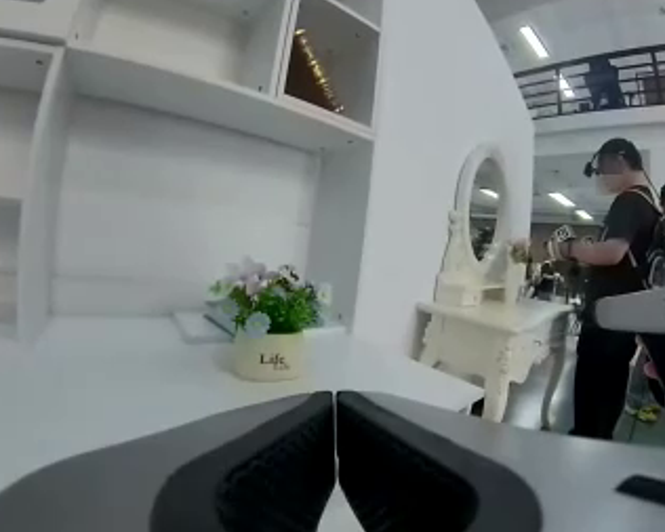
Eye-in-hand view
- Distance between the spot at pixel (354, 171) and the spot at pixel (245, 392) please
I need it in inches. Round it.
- Just about 24 inches.
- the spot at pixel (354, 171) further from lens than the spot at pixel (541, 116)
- No
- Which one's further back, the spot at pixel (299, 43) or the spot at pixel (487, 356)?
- That's the spot at pixel (487, 356).
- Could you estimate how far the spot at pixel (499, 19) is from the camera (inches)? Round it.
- I'd estimate 146 inches.
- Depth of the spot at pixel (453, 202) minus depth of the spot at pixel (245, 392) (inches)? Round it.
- 38 inches behind.
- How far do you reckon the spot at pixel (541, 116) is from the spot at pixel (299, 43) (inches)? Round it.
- Somewhere around 173 inches.
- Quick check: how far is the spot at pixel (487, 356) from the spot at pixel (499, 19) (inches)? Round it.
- That's roughly 207 inches.
